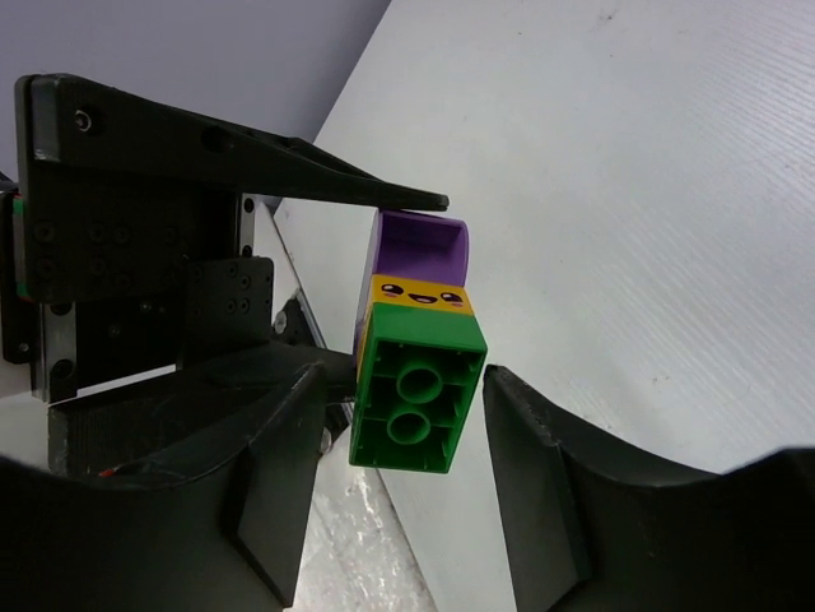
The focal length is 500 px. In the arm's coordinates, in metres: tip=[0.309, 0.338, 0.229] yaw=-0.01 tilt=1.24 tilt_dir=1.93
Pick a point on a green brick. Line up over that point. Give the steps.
Green brick: at (423, 360)
Where the gripper would land: (403, 374)
Offset right in the picture: about 0.017 m
Offset up in the picture: about 0.002 m
Picture right, in the arm's axes = (cos(yaw), sin(yaw)) = (cos(-0.01), sin(-0.01)) = (1.000, -0.010)
Picture up, in the arm's axes = (-sin(yaw), cos(yaw)) = (0.010, 1.000)
Move = offset right * picture right + offset up * picture up = 0.017 * (1.000, -0.010) + 0.002 * (0.010, 1.000) = (0.017, 0.002) m
Goal = tip + move = (0.309, 0.338) + (0.017, 0.002) = (0.326, 0.340) m
Length of the move = sqrt(0.017^2 + 0.002^2) = 0.017 m
Lined up to begin with (within 0.02 m)? 0.017 < 0.02, so yes
